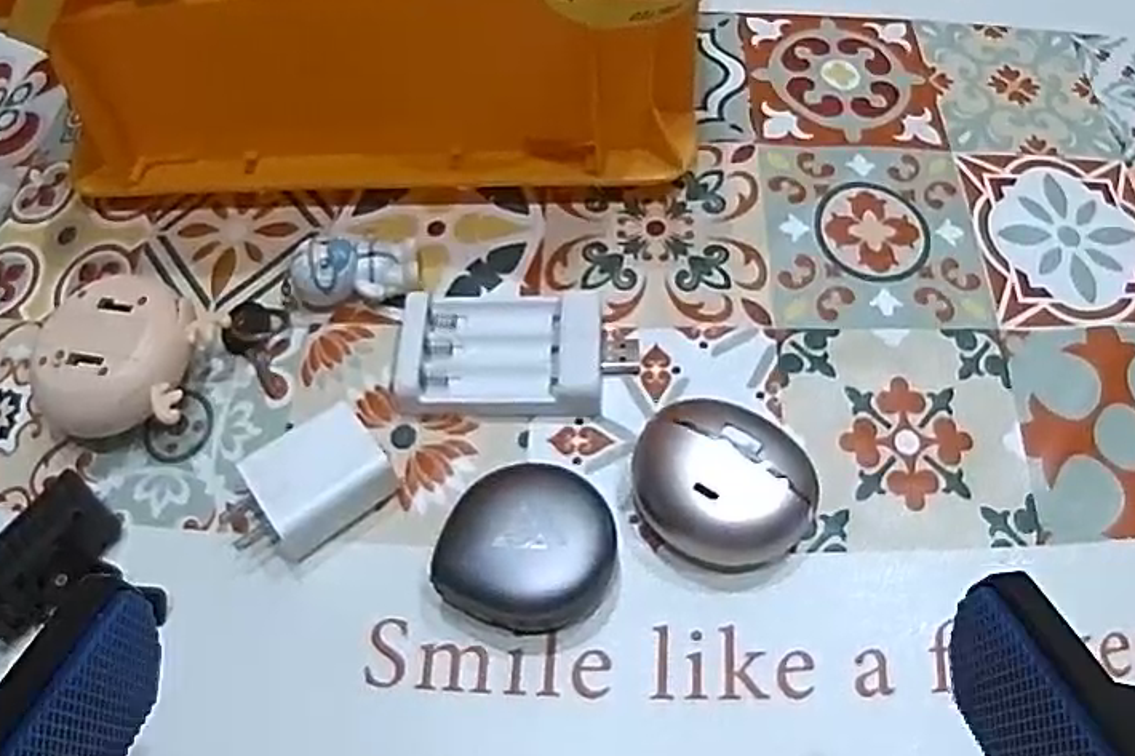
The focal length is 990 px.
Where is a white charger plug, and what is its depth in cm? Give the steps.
Pixel: (317, 488)
Endpoints: (262, 517), (378, 440)
Span in pixels = √((378 − 262)² + (517 − 440)²) = 139 px
True span ≈ 4.8 cm
Distance from the camera = focal length × true span / span in pixels = 990 × 4.8 / 139 = 34.2 cm
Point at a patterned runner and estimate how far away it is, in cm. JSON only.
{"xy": [1100, 232], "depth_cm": 39.4}
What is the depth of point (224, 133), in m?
0.415
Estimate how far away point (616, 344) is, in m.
0.372
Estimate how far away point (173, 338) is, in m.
0.352
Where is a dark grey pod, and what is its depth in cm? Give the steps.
Pixel: (525, 547)
Endpoints: (446, 518), (616, 580)
Span in pixels = √((616 − 446)² + (580 − 518)²) = 181 px
True span ≈ 5.8 cm
Distance from the camera = focal length × true span / span in pixels = 990 × 5.8 / 181 = 31.7 cm
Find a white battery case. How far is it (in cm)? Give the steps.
Pixel: (504, 355)
Endpoints: (396, 357), (599, 355)
Span in pixels = √((599 − 396)² + (357 − 355)²) = 203 px
True span ≈ 7.4 cm
Distance from the camera = focal length × true span / span in pixels = 990 × 7.4 / 203 = 36.1 cm
